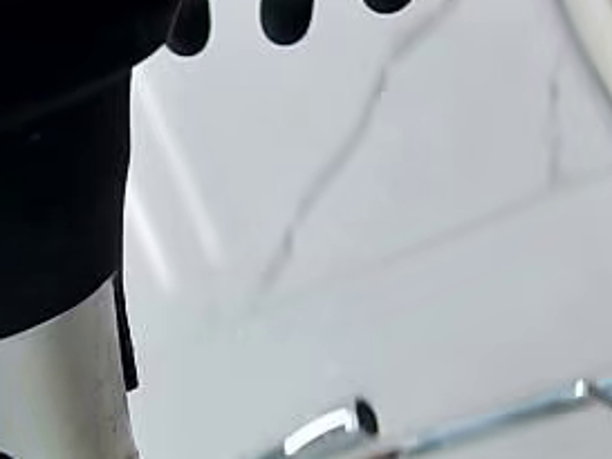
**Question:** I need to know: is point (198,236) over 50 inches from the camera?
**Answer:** No.

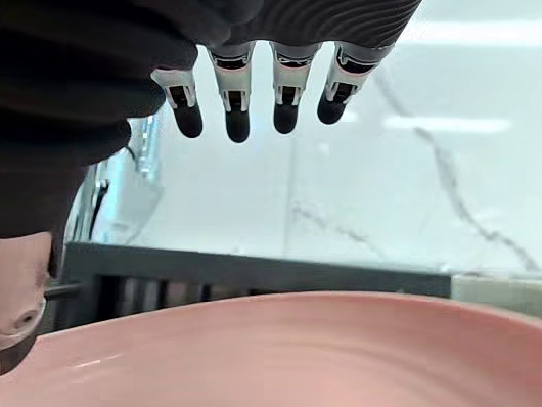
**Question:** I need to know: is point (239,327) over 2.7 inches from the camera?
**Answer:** Yes.

